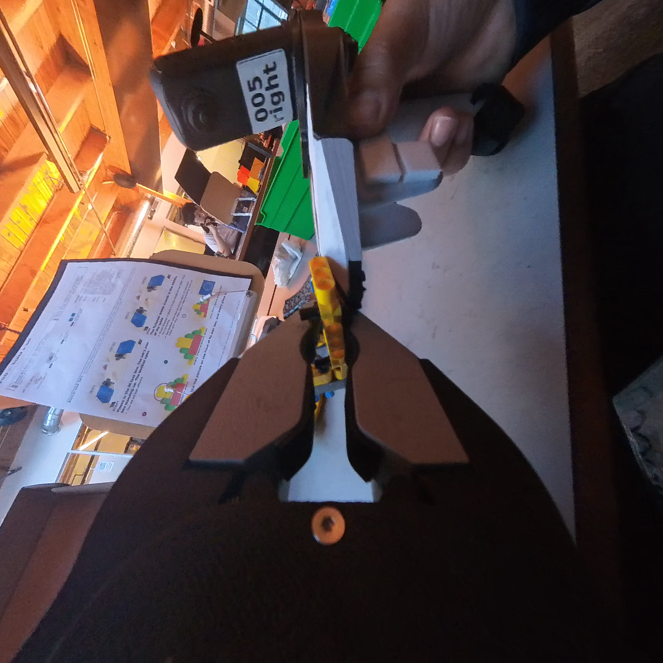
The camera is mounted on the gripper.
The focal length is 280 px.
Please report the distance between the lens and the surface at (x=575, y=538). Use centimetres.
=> Approximately 9.6 centimetres.
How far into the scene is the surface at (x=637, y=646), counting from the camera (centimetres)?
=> Somewhere near 7.9 centimetres.
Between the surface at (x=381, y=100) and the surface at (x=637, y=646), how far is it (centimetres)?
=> That's roughly 20.7 centimetres.
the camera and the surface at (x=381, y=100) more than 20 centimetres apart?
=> no
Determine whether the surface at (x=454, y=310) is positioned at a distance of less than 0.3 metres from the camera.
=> yes
